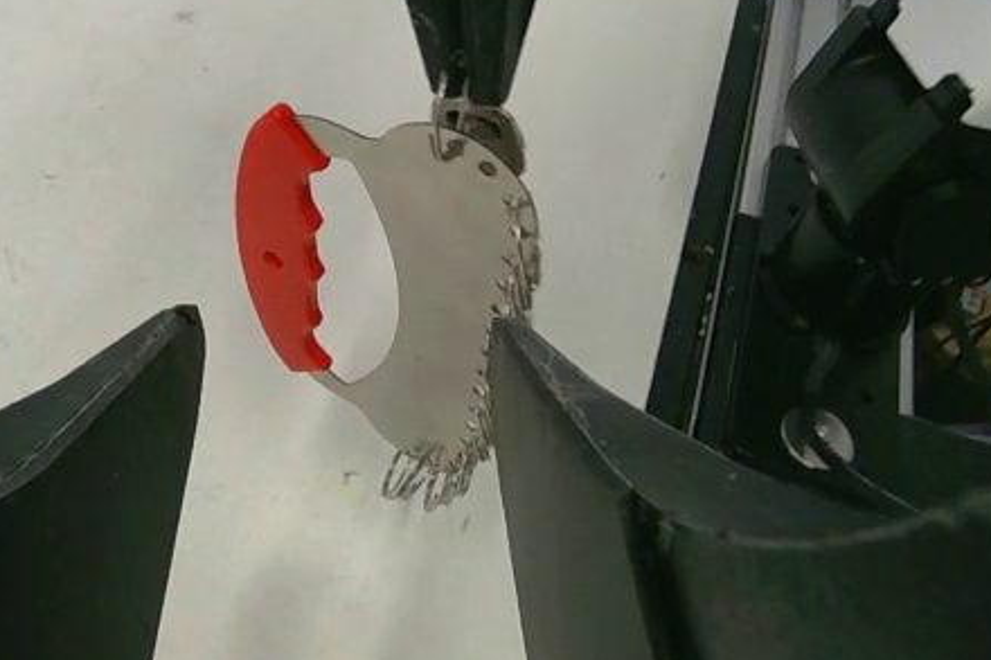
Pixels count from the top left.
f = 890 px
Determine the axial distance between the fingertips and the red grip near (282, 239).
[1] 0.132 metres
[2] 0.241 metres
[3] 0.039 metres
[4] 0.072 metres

4

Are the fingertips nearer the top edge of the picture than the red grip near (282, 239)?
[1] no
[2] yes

1

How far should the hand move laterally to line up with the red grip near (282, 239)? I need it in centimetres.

left: 2.0 centimetres

